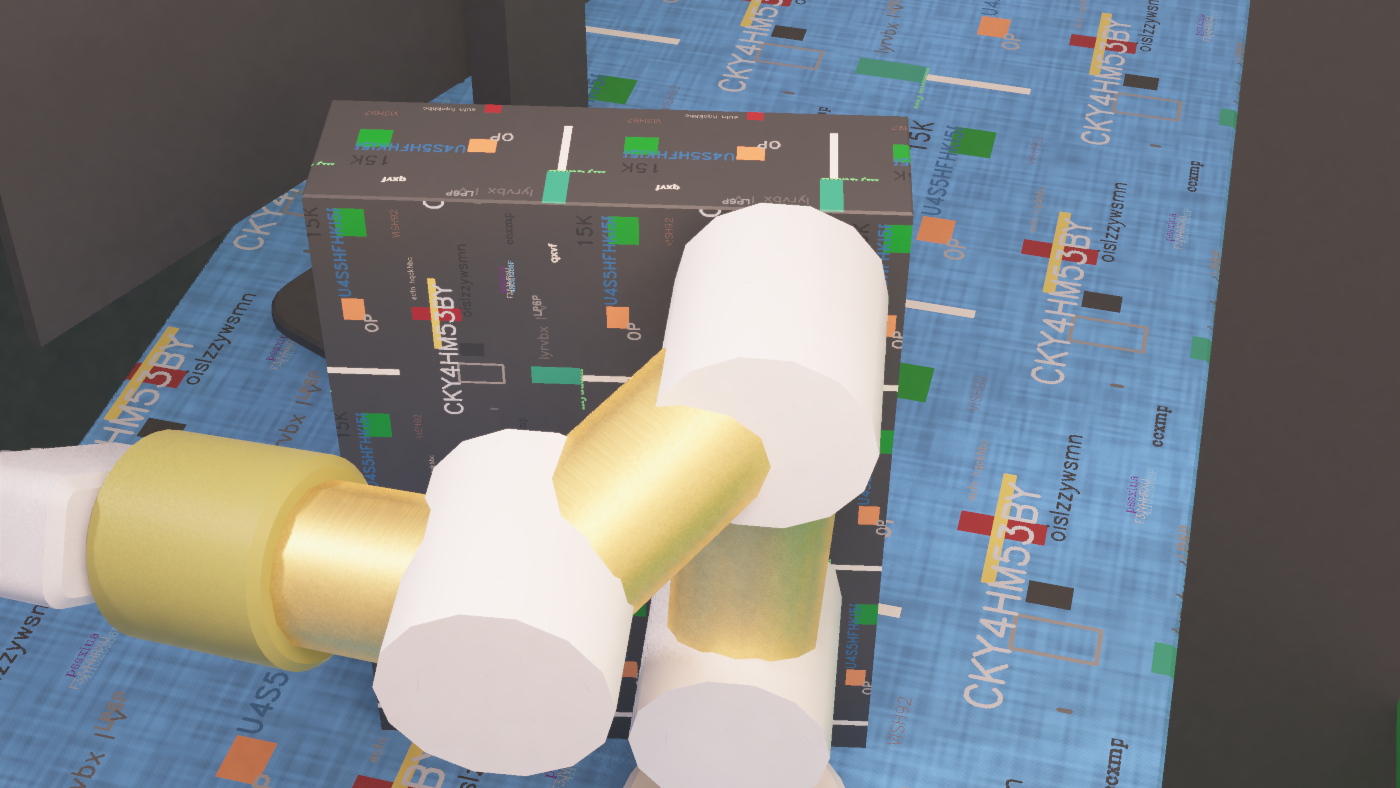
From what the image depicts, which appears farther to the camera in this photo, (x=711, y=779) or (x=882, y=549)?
(x=882, y=549)

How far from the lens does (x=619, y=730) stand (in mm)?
868

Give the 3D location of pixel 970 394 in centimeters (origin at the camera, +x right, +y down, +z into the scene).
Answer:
(13.5, 0.0, 103.7)

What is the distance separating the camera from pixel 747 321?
2.011 ft

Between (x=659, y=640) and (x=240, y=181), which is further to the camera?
(x=240, y=181)

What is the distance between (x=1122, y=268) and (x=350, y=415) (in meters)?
0.507

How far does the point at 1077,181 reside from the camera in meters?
1.172

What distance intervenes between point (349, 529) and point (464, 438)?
0.481 feet

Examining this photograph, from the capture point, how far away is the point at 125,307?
1490mm

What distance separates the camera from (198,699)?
888 mm

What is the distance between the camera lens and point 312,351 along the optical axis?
1056 mm

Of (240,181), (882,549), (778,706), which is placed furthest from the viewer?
(240,181)

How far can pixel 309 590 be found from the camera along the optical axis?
0.619m

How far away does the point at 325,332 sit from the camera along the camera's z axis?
28.77 inches

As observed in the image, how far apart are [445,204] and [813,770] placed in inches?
9.11

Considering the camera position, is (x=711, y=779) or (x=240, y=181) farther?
(x=240, y=181)

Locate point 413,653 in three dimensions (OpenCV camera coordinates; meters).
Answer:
(-0.080, 0.072, 0.581)

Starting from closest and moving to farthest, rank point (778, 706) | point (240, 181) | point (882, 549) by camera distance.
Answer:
point (778, 706), point (882, 549), point (240, 181)

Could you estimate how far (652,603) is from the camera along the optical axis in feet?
2.499

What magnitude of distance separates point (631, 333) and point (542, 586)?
0.165 meters

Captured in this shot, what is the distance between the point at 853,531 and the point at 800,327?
0.189 meters

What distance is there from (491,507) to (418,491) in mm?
187

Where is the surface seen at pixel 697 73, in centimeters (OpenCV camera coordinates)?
(-0.2, -19.3, 125.4)
